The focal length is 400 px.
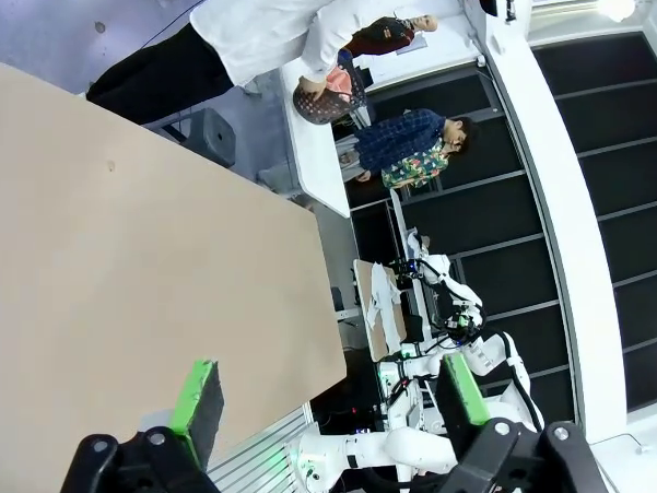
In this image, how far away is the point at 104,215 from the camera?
1.708 feet

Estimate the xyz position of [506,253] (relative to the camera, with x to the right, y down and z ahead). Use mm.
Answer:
(1672, 55, 3469)

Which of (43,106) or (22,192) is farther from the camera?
(43,106)

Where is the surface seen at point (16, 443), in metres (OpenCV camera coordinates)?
(-0.341, 0.211, 0.295)

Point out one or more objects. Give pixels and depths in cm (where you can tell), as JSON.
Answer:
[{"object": "basket", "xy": [331, 96]}, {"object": "tan table", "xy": [114, 271], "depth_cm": 51.8}]

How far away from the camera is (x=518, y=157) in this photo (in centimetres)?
345.2

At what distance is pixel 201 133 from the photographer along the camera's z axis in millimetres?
1723

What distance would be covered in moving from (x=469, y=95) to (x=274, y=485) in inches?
149.08

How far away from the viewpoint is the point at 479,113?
3.580 meters

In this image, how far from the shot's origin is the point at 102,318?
47.4 centimetres

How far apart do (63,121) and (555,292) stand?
3.837 m

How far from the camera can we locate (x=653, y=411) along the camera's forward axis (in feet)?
8.958

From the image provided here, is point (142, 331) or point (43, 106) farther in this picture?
point (142, 331)

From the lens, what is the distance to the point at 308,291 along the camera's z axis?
3.948 ft

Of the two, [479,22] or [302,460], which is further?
[479,22]

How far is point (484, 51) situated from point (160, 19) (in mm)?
3060

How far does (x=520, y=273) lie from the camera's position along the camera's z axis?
3.417 m

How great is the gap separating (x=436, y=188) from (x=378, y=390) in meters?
2.212
